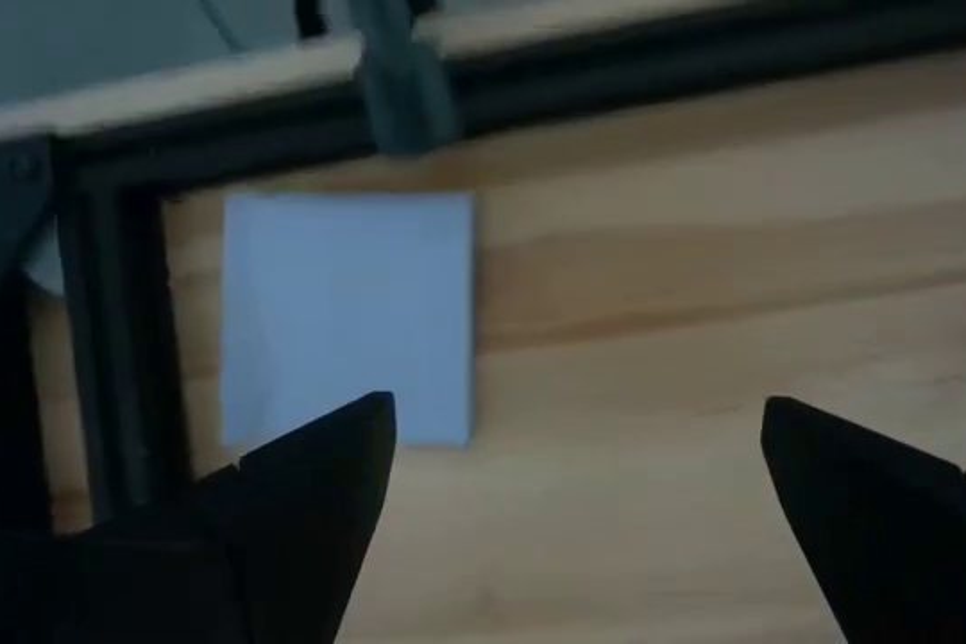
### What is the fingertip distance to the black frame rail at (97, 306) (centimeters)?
15.6 cm.

